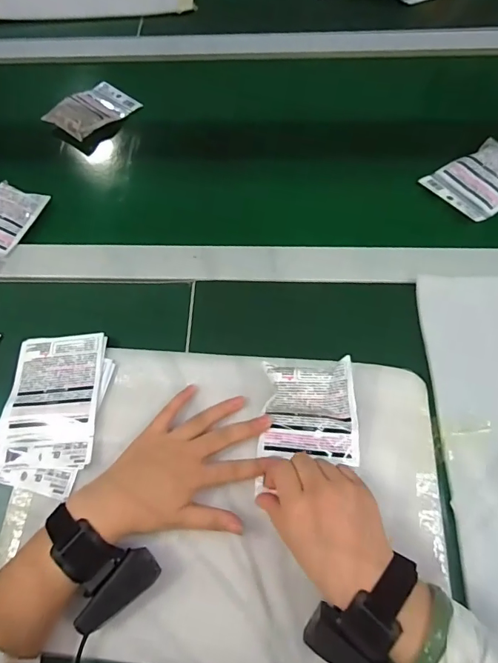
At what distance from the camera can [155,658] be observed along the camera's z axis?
39.1cm

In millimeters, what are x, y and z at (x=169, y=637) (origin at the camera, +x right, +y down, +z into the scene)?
(-69, 260, 396)

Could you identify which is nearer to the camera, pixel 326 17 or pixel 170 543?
pixel 170 543

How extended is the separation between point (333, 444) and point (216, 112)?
2.150ft

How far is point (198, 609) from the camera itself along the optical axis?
1.330 feet

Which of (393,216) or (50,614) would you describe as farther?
(393,216)

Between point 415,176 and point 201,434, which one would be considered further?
point 415,176

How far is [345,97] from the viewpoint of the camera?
47.61 inches

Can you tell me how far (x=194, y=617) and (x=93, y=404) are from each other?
0.214 metres

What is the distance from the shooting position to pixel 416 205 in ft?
1.954

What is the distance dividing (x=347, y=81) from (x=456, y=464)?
1113mm

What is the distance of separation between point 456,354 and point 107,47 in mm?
762

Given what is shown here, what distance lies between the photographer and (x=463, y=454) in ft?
1.442

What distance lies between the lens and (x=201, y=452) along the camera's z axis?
1.401 ft

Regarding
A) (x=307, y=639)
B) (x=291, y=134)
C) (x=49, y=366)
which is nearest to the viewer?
(x=307, y=639)

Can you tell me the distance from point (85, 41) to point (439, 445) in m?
0.845

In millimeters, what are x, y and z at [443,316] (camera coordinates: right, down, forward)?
(213, -18, 491)

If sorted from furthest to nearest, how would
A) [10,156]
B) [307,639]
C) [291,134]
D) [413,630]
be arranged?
1. [10,156]
2. [291,134]
3. [307,639]
4. [413,630]

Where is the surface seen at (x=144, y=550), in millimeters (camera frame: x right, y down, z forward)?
(-91, 188, 394)

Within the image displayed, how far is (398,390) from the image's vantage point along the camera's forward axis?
1.543ft

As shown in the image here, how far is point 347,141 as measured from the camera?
0.576 metres

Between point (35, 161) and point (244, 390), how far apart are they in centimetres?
76.3

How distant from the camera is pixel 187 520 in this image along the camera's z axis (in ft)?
1.298
